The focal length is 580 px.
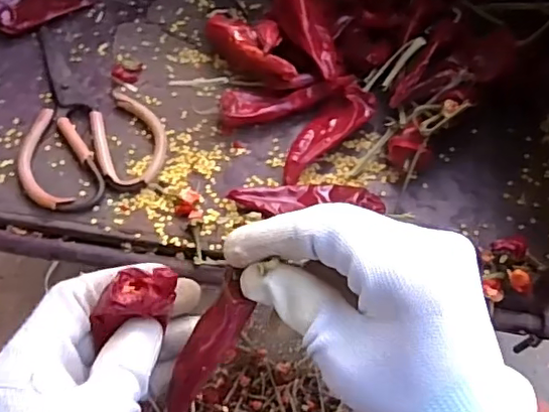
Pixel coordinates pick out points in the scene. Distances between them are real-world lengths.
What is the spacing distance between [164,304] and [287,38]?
281 mm

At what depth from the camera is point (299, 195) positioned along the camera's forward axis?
427 mm

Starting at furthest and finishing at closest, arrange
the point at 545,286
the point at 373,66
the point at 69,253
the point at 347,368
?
1. the point at 373,66
2. the point at 69,253
3. the point at 545,286
4. the point at 347,368

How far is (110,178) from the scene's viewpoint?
438 millimetres

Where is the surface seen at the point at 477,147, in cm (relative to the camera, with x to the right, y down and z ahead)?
(16.0, -4.6, 45.5)

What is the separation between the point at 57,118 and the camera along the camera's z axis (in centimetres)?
47.4

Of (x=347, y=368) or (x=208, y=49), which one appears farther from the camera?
(x=208, y=49)

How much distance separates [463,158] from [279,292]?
26.8 centimetres

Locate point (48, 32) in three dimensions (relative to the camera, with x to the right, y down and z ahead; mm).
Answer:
(-197, -151, 521)

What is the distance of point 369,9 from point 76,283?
0.362 m

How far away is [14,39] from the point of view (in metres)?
0.517

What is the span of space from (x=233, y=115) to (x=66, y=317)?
9.50 inches

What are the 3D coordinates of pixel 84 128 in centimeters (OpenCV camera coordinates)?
(-15.1, -6.2, 47.1)

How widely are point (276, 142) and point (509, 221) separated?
0.185 metres

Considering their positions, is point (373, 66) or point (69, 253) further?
point (373, 66)

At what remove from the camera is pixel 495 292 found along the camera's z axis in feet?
1.262

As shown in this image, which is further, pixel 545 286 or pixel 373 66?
pixel 373 66

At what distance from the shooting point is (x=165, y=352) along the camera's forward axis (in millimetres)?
296

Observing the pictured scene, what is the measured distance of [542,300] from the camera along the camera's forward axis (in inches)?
15.27

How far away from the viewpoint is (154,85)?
1.617 feet

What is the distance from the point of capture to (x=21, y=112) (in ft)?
1.592

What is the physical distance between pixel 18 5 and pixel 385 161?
348mm

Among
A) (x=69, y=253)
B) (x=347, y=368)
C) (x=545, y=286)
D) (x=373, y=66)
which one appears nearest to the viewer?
(x=347, y=368)
